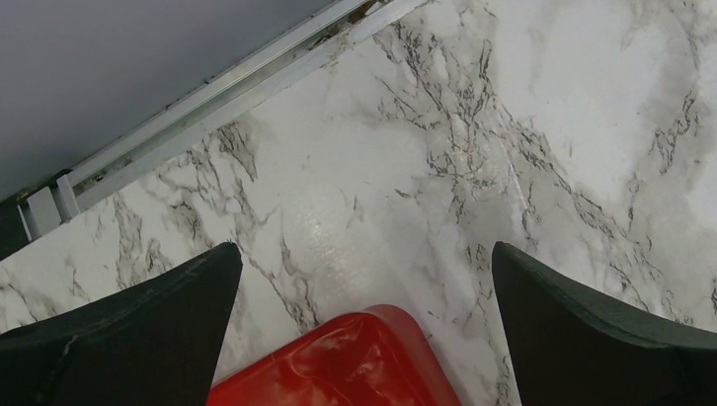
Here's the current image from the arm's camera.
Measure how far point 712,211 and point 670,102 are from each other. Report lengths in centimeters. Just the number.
5.7
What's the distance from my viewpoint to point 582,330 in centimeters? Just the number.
8.1
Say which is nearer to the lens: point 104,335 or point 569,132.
point 104,335
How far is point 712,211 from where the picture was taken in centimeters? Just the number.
19.4
